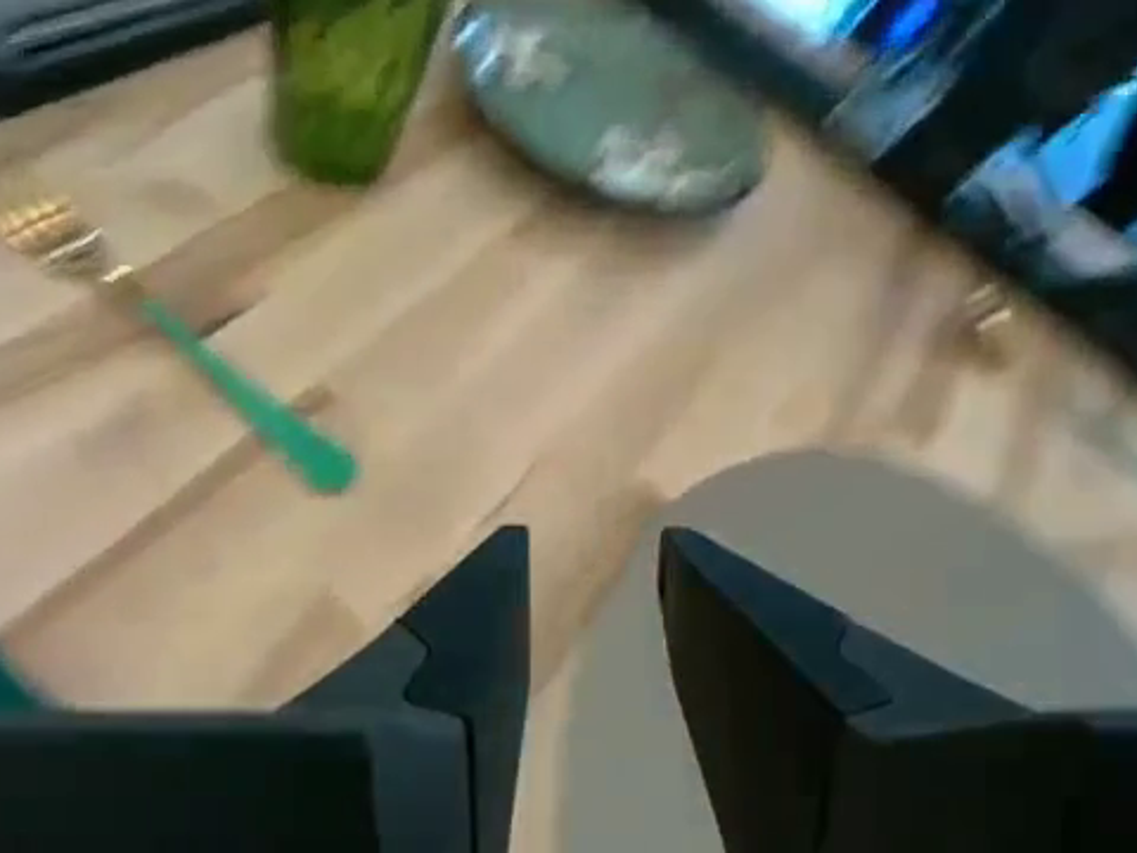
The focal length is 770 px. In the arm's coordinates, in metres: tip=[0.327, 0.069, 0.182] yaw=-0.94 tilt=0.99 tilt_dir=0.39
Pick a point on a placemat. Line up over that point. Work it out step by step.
Placemat: pixel (887, 593)
Where the gripper would land: (379, 791)
Offset right in the picture ≈ 0.242 m
Offset up in the picture ≈ 0.103 m
Picture right, in the arm's axes = (cos(yaw), sin(yaw)) = (cos(-0.94), sin(-0.94)) = (0.590, -0.808)
Picture up, in the arm's axes = (-sin(yaw), cos(yaw)) = (0.808, 0.590)
Move = offset right × picture right + offset up × picture up = 0.242 × (0.590, -0.808) + 0.103 × (0.808, 0.590) = (0.226, -0.135) m
Goal = tip + move = (0.327, 0.069) + (0.226, -0.135) = (0.553, -0.066) m
Length of the move = √(0.226² + (-0.135)²) = 0.263 m
Already lined up (within 0.02 m)? 0.263 ≥ 0.02, so no
